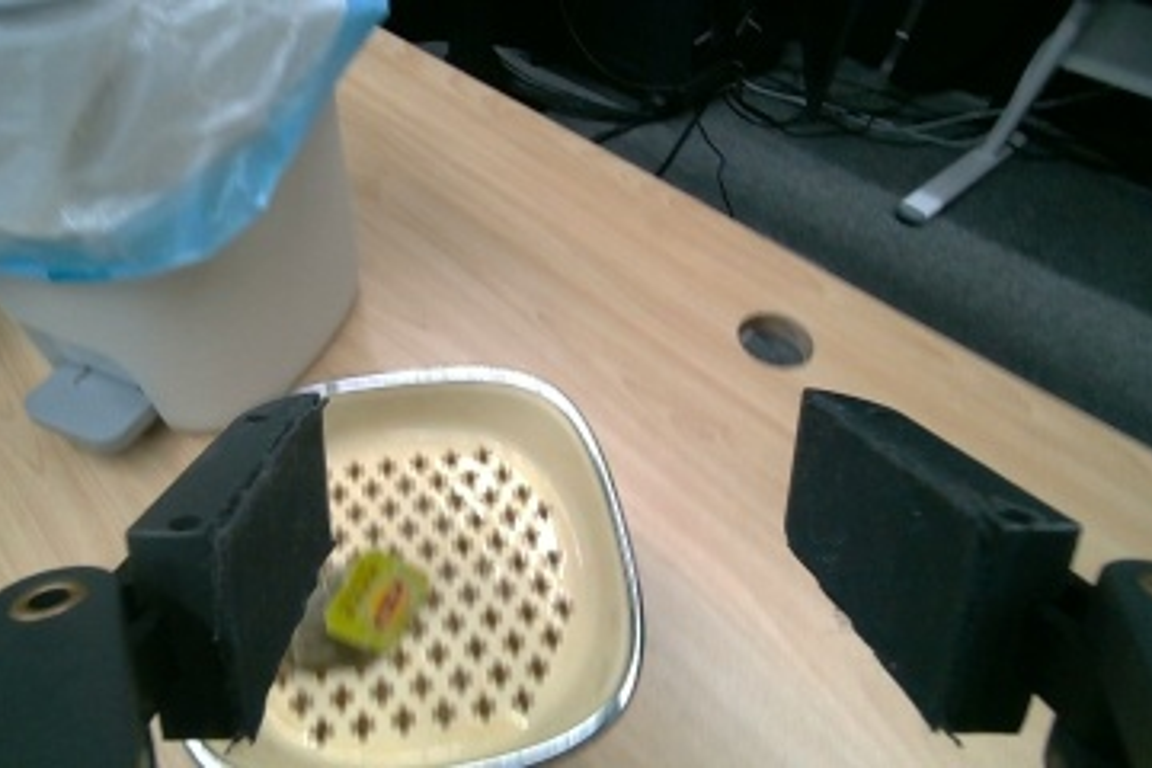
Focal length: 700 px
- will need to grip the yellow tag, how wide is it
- Around 0.028 m.
